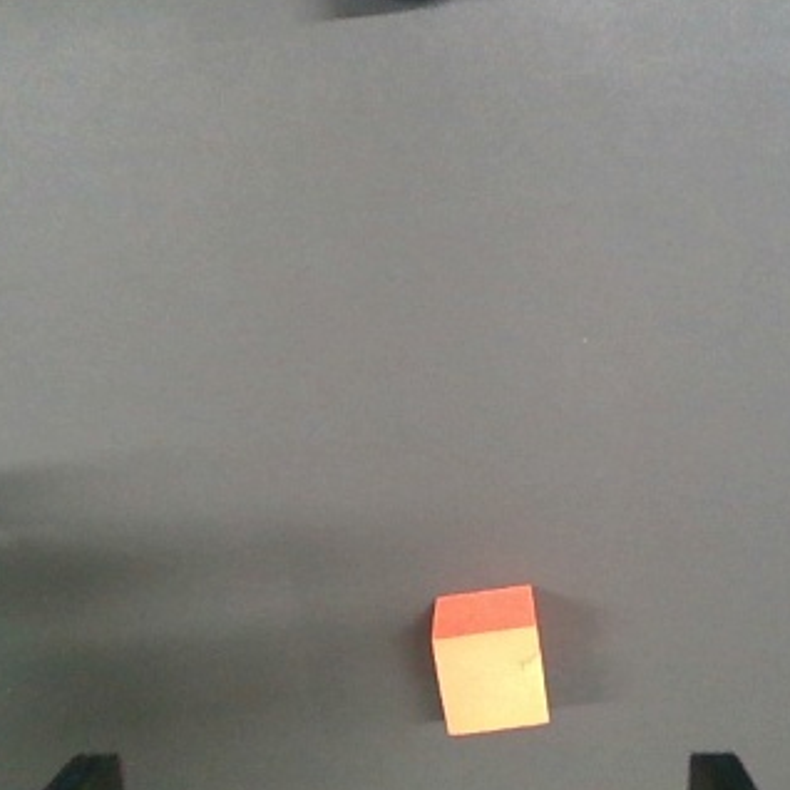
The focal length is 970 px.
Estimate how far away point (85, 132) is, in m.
0.54
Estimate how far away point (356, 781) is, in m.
0.64
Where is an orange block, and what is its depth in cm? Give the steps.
Position in the image: (485, 632)
Edges: (479, 593), (497, 729)
Span in pixels = sqrt((497 - 479)**2 + (729 - 593)**2) = 137 px
Real span ~ 8.1 cm
Depth = focal length * real span / span in pixels = 970 * 8.1 / 137 = 57.4 cm
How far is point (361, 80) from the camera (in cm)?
52.8
